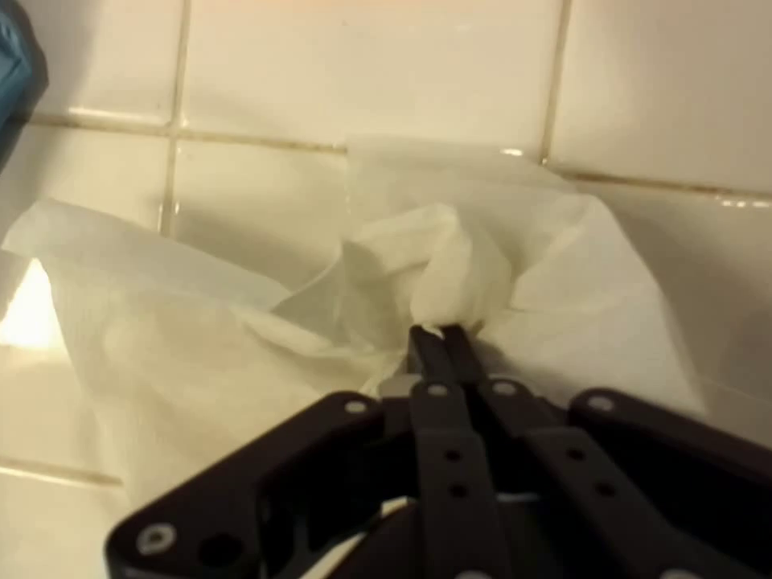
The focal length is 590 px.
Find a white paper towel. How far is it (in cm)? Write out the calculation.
Position in the image: (482, 250)
Endpoints: (68, 351), (639, 259)
Apparent span = √((639 - 68)² + (351 - 259)²) = 578 px
Real span ≈ 16.0 cm
Distance from the camera = focal length × real span / apparent span = 590 × 16.0 / 578 = 16.3 cm
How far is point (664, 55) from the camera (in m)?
0.16
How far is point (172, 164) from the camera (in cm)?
18.2
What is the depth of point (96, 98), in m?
0.18
